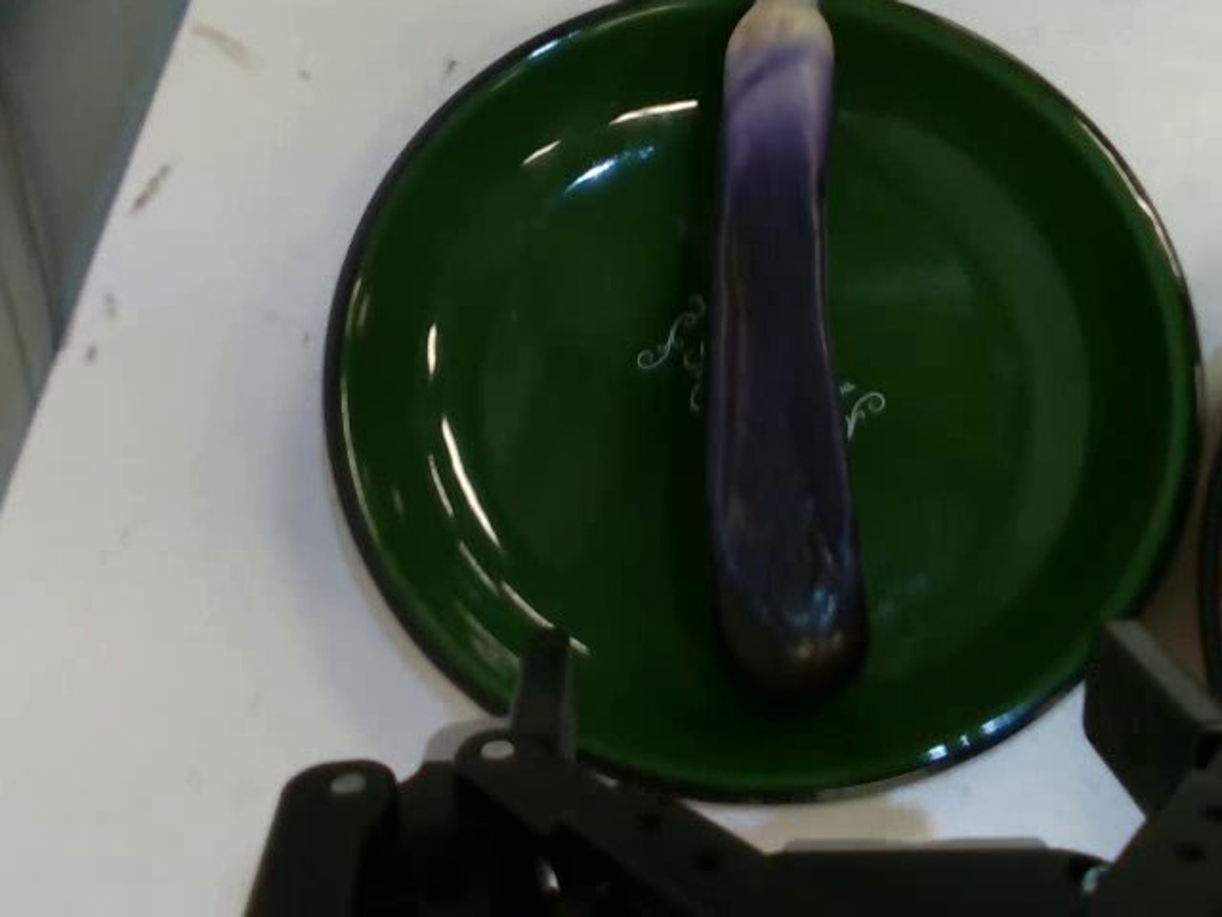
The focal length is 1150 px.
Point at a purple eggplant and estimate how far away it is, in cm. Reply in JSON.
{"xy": [778, 423], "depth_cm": 29.1}
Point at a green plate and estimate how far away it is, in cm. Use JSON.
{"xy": [518, 440], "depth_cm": 32.5}
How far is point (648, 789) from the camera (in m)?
0.273
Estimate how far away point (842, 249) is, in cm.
33.9
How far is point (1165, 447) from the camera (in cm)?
29.2
